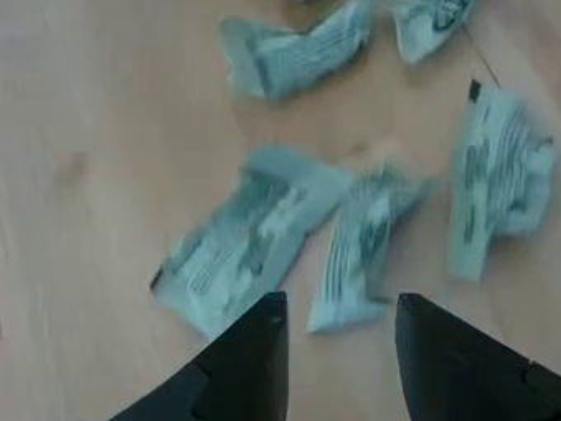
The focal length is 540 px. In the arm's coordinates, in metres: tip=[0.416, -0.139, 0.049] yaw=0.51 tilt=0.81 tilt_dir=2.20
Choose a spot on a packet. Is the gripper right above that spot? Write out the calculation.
Packet: pixel (226, 266)
Going straight down, the gripper lands at: (350, 350)
Offset right in the picture ≈ -0.033 m
Offset up in the picture ≈ 0.022 m
Picture right, in the arm's axes = (cos(yaw), sin(yaw)) = (cos(0.51), sin(0.51)) = (0.873, 0.488)
Picture up, in the arm's axes = (-sin(yaw), cos(yaw)) = (-0.488, 0.873)
Move = offset right * picture right + offset up * picture up = -0.033 * (0.873, 0.488) + 0.022 * (-0.488, 0.873) = (-0.040, 0.003) m
Target = tip + move = (0.416, -0.139) + (-0.040, 0.003) = (0.376, -0.136) m
Length of the move = sqrt((-0.040)^2 + 0.003^2) = 0.040 m
Lined up (within 0.02 m)? 0.040 >= 0.02, so no
